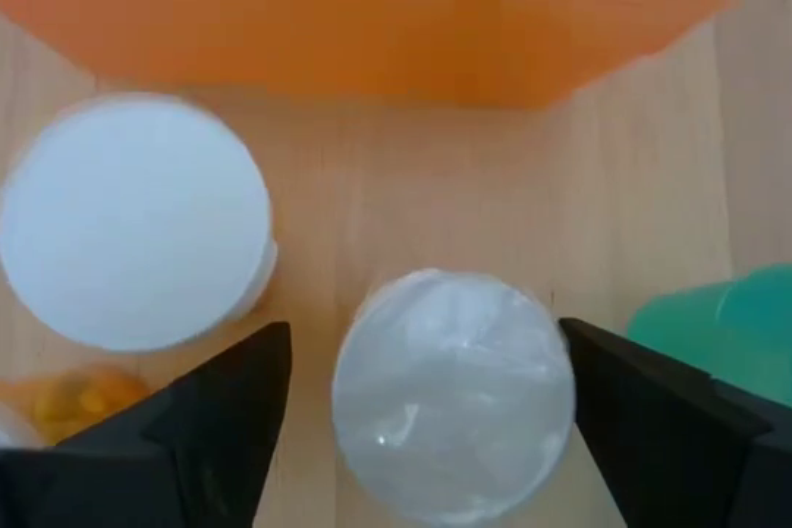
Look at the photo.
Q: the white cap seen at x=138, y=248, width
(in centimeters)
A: 4.5 centimetres
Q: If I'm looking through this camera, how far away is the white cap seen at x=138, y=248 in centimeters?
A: 7.9 centimetres
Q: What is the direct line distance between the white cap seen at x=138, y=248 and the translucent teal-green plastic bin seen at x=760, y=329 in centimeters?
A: 13.2 centimetres
